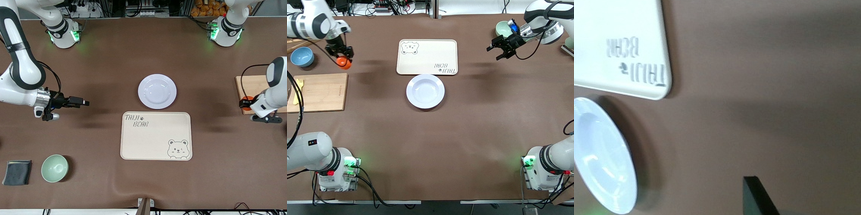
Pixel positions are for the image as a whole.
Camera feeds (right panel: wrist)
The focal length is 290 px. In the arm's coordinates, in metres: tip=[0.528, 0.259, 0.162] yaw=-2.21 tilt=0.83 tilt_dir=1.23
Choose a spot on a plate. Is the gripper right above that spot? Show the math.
Plate: pixel (600, 155)
Spot straight below the gripper: (789, 97)
Error right in the picture ≈ -0.349 m
Error up in the picture ≈ -0.225 m
Picture right, in the arm's axes = (cos(yaw), sin(yaw)) = (cos(-2.21), sin(-2.21)) = (-0.597, -0.803)
Picture up, in the arm's axes = (-sin(yaw), cos(yaw)) = (0.803, -0.597)
Move = error right × picture right + error up × picture up = -0.349 × (-0.597, -0.803) + (-0.225) × (0.803, -0.597) = (0.028, 0.415) m
New position = tip + move = (0.528, 0.259) + (0.028, 0.415) = (0.556, 0.674) m
Length of the move = √(0.028² + 0.415²) = 0.416 m
Lined up (within 0.02 m)? 0.416 ≥ 0.02, so no
